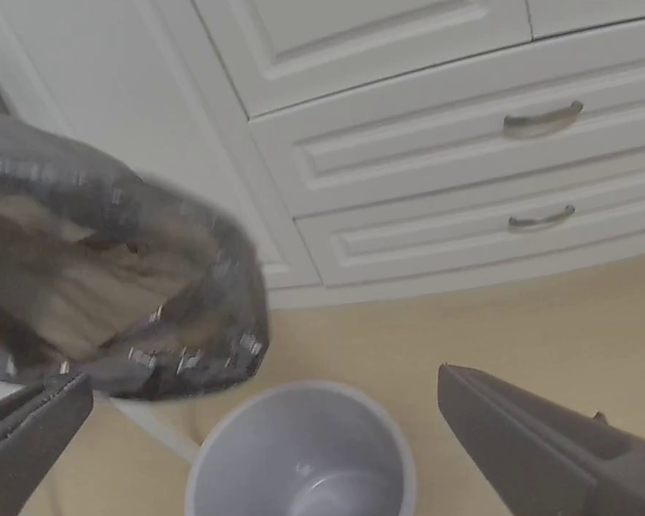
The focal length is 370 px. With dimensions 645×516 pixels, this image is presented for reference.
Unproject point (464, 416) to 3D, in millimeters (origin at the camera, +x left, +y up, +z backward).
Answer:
(-37, -41, -94)

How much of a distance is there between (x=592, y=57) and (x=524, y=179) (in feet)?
0.647

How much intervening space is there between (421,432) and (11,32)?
933mm

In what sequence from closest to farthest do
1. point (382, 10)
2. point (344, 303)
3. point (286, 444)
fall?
1. point (382, 10)
2. point (286, 444)
3. point (344, 303)

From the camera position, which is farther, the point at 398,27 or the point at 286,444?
the point at 286,444

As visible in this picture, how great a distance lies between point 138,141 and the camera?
0.556m

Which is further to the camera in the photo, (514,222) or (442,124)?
(514,222)

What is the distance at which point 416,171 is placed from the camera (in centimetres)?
53.8

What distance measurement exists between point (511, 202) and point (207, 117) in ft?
1.594

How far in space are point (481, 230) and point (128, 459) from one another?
2.543 ft

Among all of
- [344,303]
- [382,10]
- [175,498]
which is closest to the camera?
[382,10]

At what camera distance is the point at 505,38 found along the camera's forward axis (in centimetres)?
39.8

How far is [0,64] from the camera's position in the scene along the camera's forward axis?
0.456 metres

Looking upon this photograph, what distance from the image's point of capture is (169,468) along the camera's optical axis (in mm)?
624

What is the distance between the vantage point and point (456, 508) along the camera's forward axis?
0.476 meters

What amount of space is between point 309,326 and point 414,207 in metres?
0.344

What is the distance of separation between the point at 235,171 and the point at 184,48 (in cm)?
21.0

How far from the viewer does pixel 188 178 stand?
0.601m

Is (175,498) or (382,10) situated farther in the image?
(175,498)

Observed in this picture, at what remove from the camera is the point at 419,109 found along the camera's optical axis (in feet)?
1.542

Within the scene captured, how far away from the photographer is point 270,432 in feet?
1.470

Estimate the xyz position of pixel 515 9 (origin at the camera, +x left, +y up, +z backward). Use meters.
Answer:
(-0.245, 0.282, -0.371)

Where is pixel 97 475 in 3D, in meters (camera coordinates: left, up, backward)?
(0.426, -0.460, -0.632)
